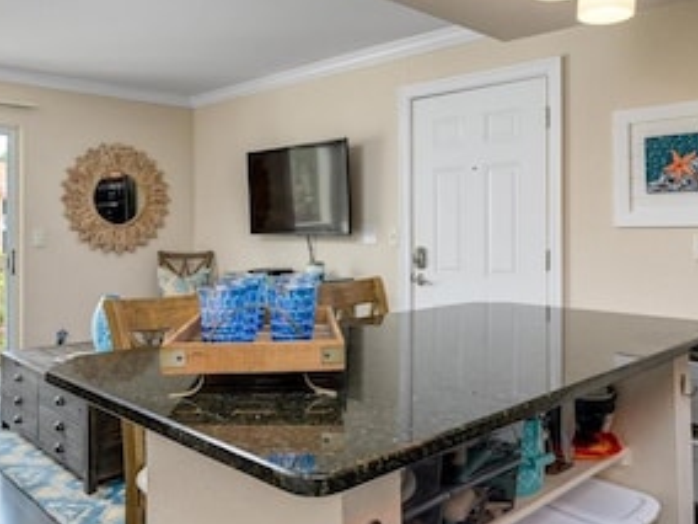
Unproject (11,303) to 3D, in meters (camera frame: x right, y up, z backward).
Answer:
(-2.49, -0.29, -4.94)

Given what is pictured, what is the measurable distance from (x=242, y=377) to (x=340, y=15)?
275 cm

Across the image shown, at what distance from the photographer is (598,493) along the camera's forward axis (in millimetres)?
1858

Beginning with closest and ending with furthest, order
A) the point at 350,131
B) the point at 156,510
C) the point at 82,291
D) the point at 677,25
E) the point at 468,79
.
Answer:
the point at 156,510
the point at 677,25
the point at 468,79
the point at 350,131
the point at 82,291

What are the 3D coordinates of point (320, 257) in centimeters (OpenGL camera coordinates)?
(-20, 5, -467)

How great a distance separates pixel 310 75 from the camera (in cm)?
464

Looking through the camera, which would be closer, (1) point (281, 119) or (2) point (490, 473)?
(2) point (490, 473)

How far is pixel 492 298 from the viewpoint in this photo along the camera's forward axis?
3.56m

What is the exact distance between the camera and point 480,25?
109 inches

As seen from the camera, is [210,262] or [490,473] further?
[210,262]

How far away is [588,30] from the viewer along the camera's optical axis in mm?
3100

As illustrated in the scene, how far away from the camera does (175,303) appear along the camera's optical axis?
5.93 ft

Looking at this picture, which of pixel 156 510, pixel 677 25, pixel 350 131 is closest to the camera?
pixel 156 510

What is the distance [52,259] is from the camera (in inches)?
201

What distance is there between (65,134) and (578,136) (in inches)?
152

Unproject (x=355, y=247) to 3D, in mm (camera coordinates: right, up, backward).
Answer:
(43, 110, -4415)

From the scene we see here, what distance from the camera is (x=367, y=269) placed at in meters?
4.35

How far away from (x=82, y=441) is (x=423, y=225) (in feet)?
6.98

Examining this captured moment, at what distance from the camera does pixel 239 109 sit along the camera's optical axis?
5330mm

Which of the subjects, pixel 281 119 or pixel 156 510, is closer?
pixel 156 510

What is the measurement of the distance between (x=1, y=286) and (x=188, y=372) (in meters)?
4.64

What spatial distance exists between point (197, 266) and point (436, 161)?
2.57 m

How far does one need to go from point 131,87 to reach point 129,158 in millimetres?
578
